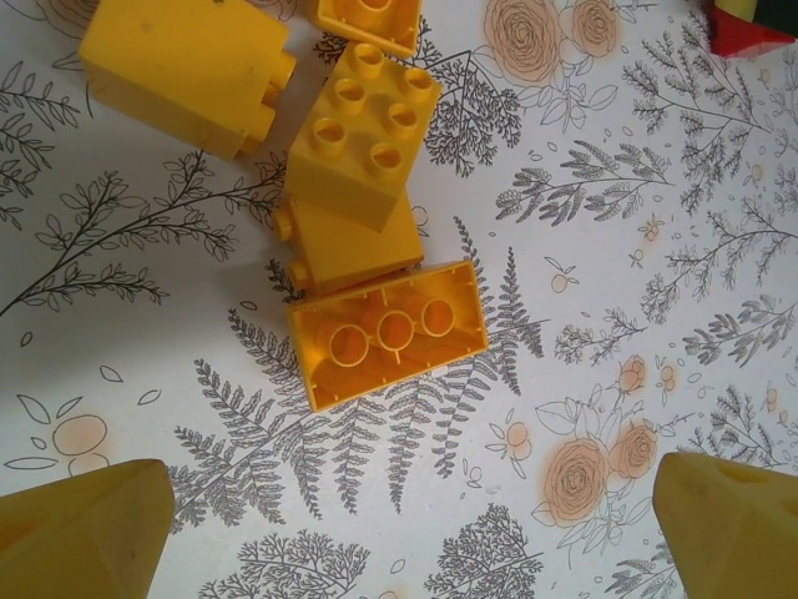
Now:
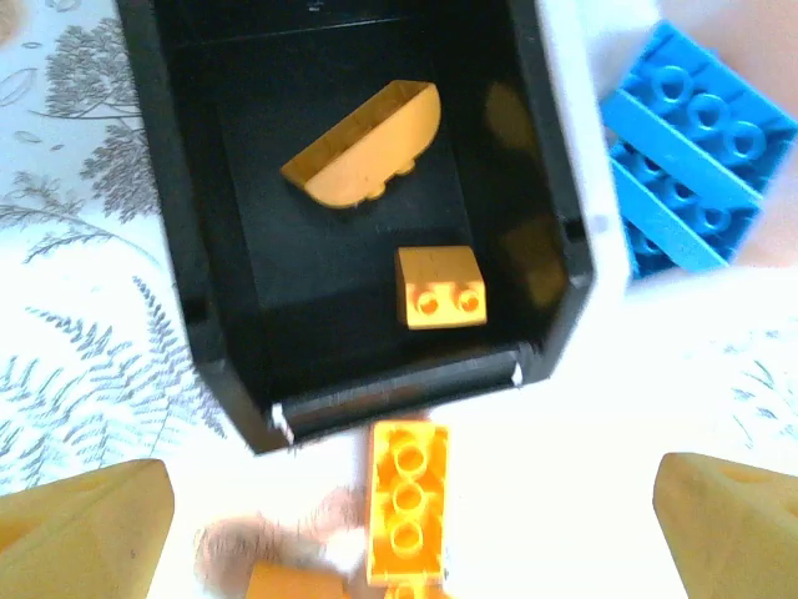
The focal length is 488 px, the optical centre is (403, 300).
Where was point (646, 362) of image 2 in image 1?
out of view
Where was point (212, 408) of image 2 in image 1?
out of view
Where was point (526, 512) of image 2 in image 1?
[494, 75]
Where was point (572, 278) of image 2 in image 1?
out of view
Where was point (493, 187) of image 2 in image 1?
out of view
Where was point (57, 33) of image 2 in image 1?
out of view
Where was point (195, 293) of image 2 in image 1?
out of view
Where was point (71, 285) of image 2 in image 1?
out of view
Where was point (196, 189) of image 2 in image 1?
out of view
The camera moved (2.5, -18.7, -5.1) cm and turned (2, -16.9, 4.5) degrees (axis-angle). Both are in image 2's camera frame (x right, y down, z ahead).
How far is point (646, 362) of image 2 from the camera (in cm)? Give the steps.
Match in image 1: out of view, so can't triangulate
Depth by eye ~ 23.9 cm
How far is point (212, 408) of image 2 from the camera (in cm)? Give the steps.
Match in image 1: out of view, so can't triangulate
Depth by eye ~ 20.5 cm
